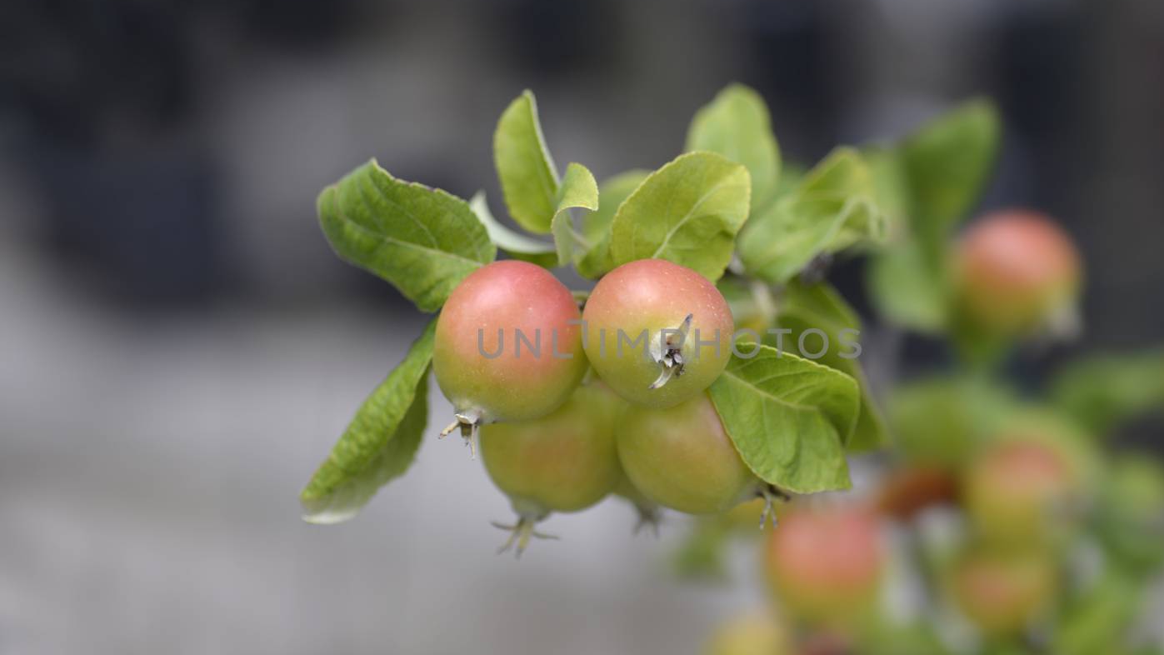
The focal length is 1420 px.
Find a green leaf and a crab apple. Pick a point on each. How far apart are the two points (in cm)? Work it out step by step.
Green leaf: pixel (373, 441), depth: about 25.5 cm
Crab apple: pixel (508, 345), depth: about 23.9 cm
Offset across the image: about 3.1 cm
Depth offset = 25.5 - 23.9 = 1.6 cm
Straight-line distance = sqrt(offset across the image^2 + depth offset^2) = sqrt(3.1^2 + 1.6^2) = 3.5 cm
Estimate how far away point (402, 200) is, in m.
0.250
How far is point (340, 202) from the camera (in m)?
0.250
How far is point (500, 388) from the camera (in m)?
0.242
